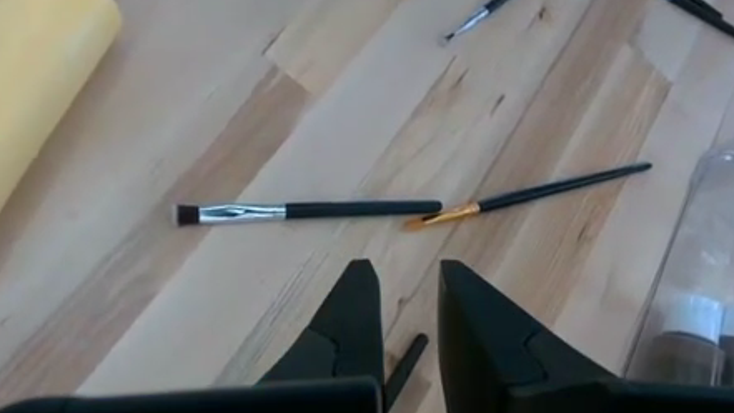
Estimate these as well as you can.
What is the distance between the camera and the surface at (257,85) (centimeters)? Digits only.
28
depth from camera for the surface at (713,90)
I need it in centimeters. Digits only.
37
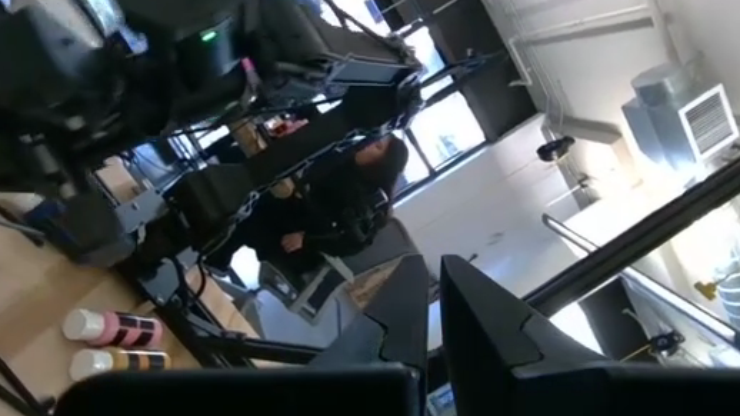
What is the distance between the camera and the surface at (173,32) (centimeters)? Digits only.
25
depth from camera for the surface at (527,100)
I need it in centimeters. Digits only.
510
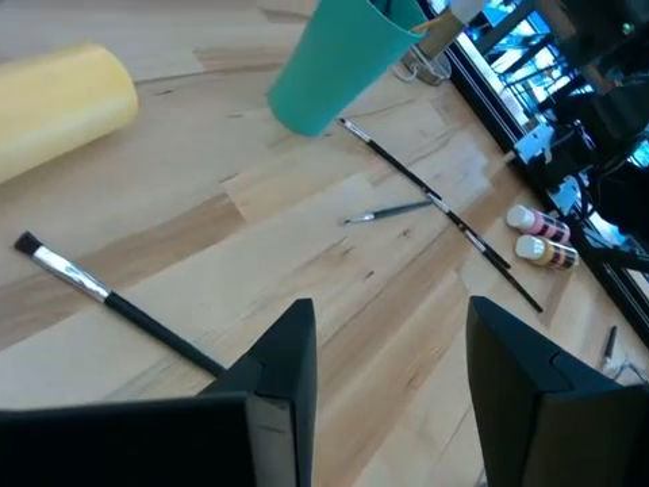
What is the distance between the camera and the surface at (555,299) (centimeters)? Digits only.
53
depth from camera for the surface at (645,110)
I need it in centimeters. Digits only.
52
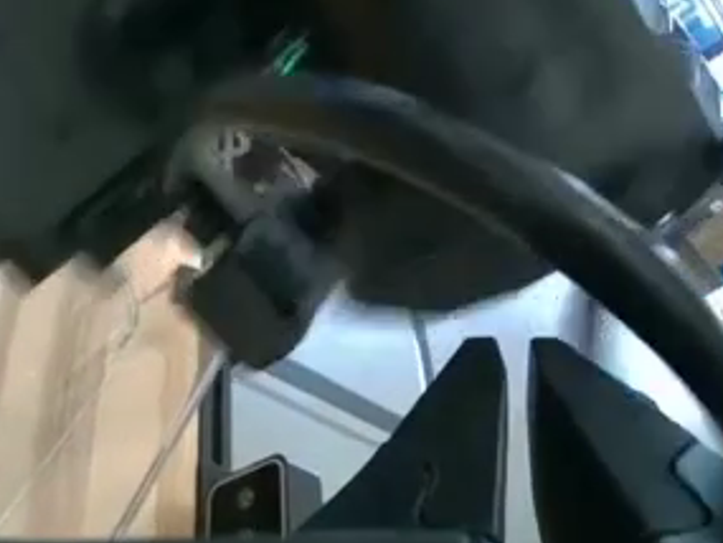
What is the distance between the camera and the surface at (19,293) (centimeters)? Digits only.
36
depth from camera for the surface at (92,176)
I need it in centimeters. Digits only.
15
